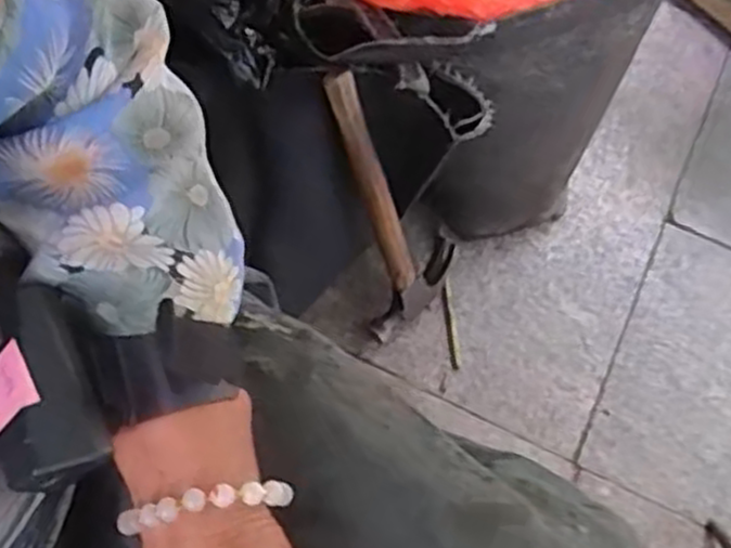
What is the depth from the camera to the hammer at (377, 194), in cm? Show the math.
Edges: (336, 72), (386, 342)
Real size parallel to the image plane: about 24.5 cm
Size in pixels = sqrt((386 - 336)^2 + (342 - 72)^2) = 275 px
Focal length: about 820 px
Distance from the camera = focal length * real size / size in pixels = 820 * 24.5 / 275 = 73.1 cm
